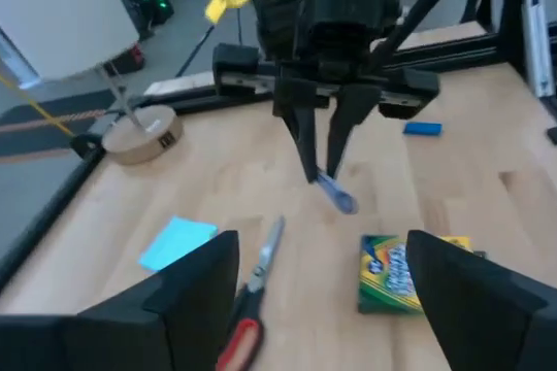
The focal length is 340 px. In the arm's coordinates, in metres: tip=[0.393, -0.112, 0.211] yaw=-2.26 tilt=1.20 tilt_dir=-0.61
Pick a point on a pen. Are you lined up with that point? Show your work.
Pen: pixel (335, 194)
Where the gripper would land if lowered vertically: below the picture
Error right in the picture ≈ 0.003 m
Error up in the picture ≈ 0.114 m
Picture right, in the arm's axes = (cos(yaw), sin(yaw)) = (cos(-2.26), sin(-2.26)) = (-0.636, -0.772)
Picture up, in the arm's axes = (-sin(yaw), cos(yaw)) = (0.772, -0.636)
Move = error right × picture right + error up × picture up = 0.003 × (-0.636, -0.772) + 0.114 × (0.772, -0.636) = (0.086, -0.075) m
Target = tip + move = (0.393, -0.112) + (0.086, -0.075) = (0.479, -0.187) m
Length of the move = √(0.086² + (-0.075)²) = 0.114 m
Lined up (within 0.02 m)? 0.114 ≥ 0.02, so no
